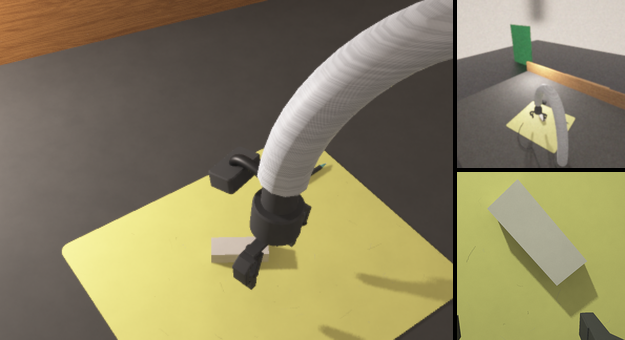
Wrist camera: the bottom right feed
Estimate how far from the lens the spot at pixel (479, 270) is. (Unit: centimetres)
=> It's 14.4 centimetres away.
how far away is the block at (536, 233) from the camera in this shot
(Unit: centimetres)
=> Approximately 12.1 centimetres.
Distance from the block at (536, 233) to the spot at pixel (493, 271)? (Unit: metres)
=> 0.054 metres
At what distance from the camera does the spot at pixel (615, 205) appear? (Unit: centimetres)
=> I'd say 13.6 centimetres.
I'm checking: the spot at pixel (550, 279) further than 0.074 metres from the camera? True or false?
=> true
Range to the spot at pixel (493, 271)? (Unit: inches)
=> That's 5.7 inches.
